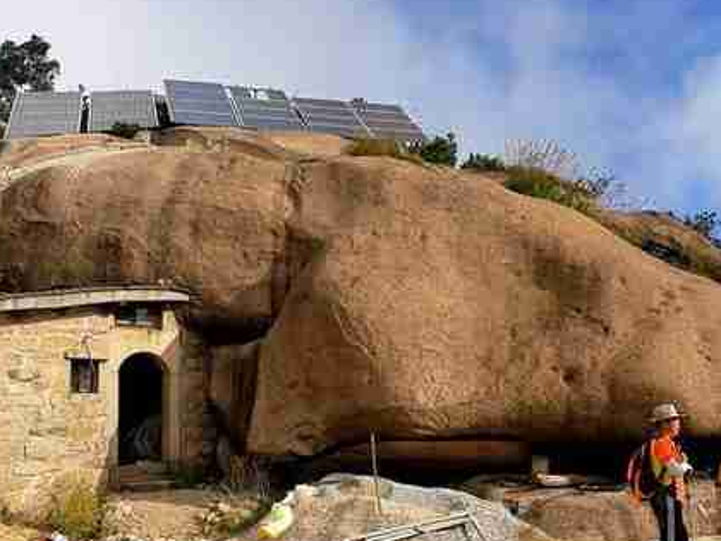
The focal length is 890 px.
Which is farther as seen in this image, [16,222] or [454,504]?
[16,222]

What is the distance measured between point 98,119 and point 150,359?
8.17m

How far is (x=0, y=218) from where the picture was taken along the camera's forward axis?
1531 cm

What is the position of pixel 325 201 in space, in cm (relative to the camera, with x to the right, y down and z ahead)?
(-54, -107, 1394)

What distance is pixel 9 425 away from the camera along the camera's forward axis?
11.9 meters

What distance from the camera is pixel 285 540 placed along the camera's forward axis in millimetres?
10034

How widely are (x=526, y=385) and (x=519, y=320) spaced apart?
0.93 metres

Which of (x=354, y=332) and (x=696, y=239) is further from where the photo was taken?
(x=696, y=239)

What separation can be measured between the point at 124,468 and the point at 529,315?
6.31m

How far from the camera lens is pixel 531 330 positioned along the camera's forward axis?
11.9m

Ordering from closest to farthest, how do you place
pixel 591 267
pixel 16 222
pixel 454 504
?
pixel 454 504, pixel 591 267, pixel 16 222

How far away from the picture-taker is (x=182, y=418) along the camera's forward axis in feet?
44.5

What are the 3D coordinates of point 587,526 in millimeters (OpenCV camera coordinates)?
(2664, 2999, 10296)

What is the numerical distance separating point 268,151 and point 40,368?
6.53 metres

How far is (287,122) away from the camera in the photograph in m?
21.4

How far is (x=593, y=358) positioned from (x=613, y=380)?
1.32 ft

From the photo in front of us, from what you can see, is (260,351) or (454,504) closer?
(454,504)

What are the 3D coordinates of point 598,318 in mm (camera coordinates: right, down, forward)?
(3178, 643, 11766)

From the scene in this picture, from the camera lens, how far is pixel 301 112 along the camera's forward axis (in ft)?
73.9

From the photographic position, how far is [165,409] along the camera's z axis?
534 inches

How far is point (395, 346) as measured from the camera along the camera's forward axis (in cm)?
1172

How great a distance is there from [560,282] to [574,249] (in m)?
0.55

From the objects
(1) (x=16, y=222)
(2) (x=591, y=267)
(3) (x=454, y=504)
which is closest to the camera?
(3) (x=454, y=504)
